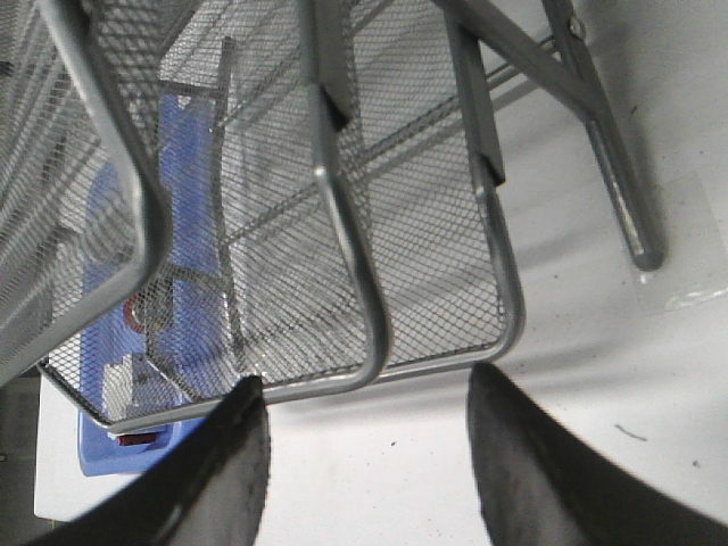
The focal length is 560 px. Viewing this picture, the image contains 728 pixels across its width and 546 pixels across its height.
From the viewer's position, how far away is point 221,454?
8.3 cm

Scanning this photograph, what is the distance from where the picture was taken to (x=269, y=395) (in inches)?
7.18

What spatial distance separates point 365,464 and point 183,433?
0.568 feet

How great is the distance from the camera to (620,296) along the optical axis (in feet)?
0.66

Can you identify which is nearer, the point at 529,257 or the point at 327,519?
the point at 529,257

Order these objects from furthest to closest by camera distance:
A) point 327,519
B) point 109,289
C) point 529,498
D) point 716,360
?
1. point 327,519
2. point 716,360
3. point 109,289
4. point 529,498

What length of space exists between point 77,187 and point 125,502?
123mm

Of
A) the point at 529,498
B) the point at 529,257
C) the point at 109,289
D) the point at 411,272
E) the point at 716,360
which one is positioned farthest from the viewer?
the point at 411,272

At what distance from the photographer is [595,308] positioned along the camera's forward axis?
208 mm

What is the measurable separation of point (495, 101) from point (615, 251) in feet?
0.29

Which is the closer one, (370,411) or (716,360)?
(716,360)

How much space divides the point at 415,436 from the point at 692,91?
18.1 centimetres

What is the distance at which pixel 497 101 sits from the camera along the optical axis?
251mm

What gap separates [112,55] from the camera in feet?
0.32

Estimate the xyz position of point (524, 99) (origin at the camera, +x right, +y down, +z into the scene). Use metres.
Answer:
(0.071, -0.069, 0.242)

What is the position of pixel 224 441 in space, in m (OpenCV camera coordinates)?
(-0.021, 0.028, 0.086)

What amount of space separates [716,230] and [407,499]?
17.4 centimetres

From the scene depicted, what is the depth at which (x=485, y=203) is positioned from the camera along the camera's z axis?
0.16 metres

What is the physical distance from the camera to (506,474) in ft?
0.29

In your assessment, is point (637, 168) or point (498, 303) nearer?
point (498, 303)

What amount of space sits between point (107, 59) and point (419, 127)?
0.625 feet

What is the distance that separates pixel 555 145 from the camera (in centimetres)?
22.8

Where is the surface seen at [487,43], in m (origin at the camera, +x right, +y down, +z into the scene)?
(0.039, -0.066, 0.173)
